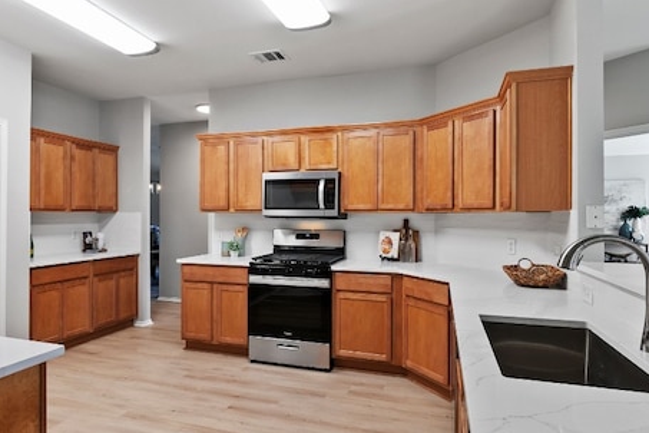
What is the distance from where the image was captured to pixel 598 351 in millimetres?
1600

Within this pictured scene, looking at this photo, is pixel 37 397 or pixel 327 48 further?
pixel 327 48

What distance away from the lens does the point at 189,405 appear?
2.87m

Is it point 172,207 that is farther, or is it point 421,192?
point 172,207

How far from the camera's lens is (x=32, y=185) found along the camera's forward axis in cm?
396

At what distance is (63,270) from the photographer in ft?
13.1

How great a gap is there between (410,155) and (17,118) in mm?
3427

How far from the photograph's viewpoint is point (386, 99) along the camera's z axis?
419 centimetres

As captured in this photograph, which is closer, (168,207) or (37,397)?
(37,397)

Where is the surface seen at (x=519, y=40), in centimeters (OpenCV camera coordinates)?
(147, -133, 327)

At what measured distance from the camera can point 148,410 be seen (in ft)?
9.12

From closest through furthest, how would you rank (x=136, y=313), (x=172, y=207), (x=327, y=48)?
(x=327, y=48) < (x=136, y=313) < (x=172, y=207)

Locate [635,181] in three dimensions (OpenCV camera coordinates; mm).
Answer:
(4865, -546, 6791)

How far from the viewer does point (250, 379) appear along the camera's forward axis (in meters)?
3.37

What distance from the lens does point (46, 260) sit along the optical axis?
13.2ft

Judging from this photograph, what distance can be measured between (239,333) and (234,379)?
559mm

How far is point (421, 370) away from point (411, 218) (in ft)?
4.71

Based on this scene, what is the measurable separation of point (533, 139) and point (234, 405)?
2.59 metres

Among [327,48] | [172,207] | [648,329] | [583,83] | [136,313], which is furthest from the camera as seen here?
[172,207]

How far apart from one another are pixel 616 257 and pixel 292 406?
415cm

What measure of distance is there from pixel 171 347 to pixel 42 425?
9.20ft

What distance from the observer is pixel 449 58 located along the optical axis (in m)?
3.88

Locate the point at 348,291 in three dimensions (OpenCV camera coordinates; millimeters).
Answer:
(204, 646, 3593)
